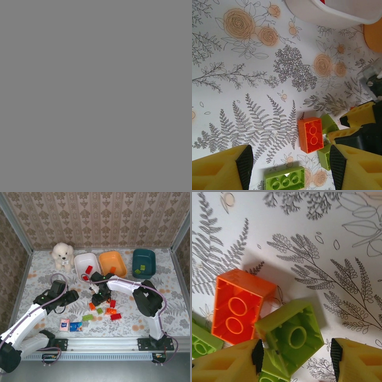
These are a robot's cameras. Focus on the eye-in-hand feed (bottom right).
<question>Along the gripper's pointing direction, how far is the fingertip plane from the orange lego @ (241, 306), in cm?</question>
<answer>Around 1.6 cm to go.</answer>
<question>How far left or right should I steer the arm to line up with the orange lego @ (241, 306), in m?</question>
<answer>Close to 0.036 m to the left.</answer>
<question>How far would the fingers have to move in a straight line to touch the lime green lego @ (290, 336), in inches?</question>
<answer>The lime green lego @ (290, 336) is 0.4 in away.</answer>
